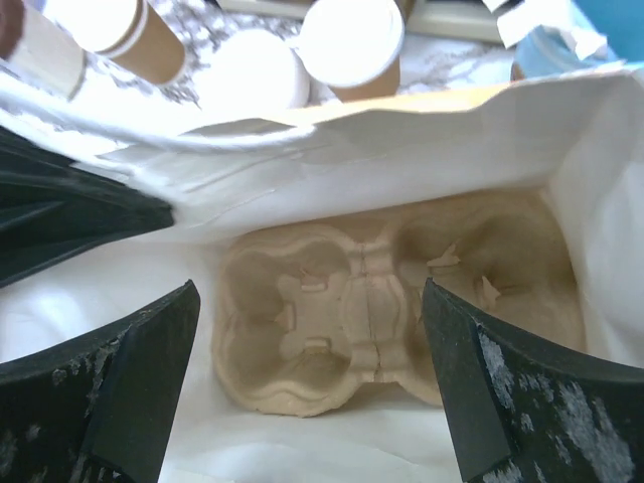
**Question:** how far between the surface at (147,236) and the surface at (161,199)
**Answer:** Roughly 0.045 metres

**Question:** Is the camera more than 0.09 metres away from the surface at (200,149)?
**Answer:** Yes

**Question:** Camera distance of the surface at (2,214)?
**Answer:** Roughly 0.127 metres

